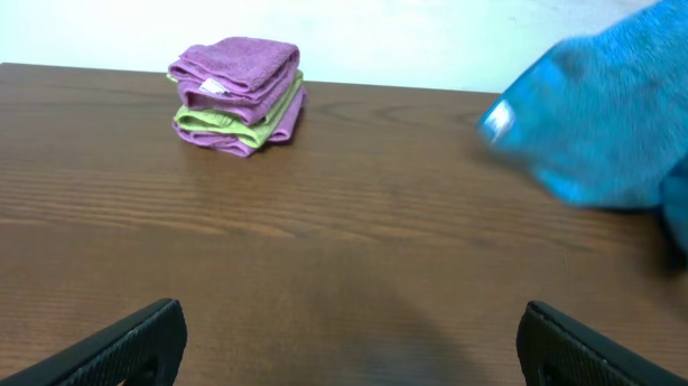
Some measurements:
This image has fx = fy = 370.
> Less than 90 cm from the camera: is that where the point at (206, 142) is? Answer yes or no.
Yes.
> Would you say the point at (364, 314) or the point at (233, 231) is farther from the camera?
point at (233, 231)
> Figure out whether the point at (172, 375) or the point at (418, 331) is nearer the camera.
point at (172, 375)
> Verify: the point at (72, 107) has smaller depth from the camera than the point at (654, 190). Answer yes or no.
No.
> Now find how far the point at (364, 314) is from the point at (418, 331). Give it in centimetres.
4.0
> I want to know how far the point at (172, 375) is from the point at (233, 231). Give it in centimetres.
24.2
